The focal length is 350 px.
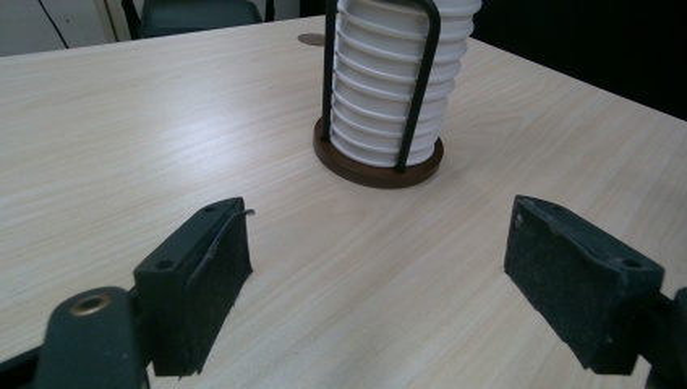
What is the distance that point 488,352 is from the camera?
0.177 m

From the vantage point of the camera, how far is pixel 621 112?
417 mm

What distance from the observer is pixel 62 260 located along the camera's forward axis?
0.615 ft

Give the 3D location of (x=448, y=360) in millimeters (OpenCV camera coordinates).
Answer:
(51, 81, 171)

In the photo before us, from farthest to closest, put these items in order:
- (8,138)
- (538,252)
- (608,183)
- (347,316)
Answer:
(608,183), (8,138), (347,316), (538,252)

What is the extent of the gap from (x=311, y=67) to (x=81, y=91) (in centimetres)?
22.6

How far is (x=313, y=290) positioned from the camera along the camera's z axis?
0.629 ft

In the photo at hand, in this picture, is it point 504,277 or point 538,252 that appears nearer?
point 538,252

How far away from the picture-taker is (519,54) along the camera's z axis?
0.638m

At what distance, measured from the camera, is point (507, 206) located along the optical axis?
0.263 m

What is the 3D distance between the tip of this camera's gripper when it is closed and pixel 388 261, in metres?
0.105

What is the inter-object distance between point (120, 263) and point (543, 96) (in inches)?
18.15

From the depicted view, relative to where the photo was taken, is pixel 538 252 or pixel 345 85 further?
pixel 345 85

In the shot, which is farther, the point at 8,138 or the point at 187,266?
the point at 8,138

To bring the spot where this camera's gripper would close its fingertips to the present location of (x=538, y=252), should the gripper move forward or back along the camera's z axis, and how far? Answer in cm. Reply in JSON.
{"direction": "back", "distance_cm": 2.9}

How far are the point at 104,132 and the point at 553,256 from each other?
311 millimetres

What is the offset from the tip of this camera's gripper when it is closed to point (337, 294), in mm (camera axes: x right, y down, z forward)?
(-13, 47, 78)

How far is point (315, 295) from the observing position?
0.190m

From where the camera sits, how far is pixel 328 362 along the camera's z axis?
0.165 meters

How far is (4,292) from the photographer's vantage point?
0.562ft

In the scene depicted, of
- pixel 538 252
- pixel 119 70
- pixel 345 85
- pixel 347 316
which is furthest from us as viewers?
pixel 119 70

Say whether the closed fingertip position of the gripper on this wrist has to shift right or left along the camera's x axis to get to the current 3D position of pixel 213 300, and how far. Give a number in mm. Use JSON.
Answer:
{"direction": "left", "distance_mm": 38}

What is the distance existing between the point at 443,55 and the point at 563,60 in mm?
521

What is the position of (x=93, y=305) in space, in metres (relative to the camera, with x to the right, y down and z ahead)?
(-0.044, 0.020, 0.062)

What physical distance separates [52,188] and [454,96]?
1.212 feet

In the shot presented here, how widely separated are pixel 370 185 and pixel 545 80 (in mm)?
355

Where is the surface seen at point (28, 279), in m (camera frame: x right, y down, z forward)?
(-0.160, 0.043, 0.177)
